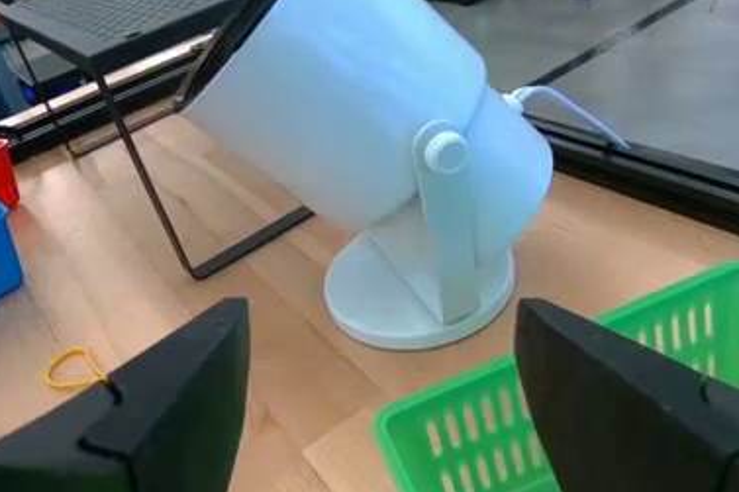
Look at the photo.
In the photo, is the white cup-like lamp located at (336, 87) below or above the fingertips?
Above

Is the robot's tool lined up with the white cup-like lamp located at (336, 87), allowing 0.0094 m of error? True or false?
False

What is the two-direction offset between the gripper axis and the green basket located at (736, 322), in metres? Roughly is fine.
Right: 0.14 m / down: 0.06 m

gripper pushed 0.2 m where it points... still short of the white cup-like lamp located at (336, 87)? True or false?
False

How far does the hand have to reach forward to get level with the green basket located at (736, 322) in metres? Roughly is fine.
Around 0.11 m

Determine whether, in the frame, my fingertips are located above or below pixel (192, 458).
Above

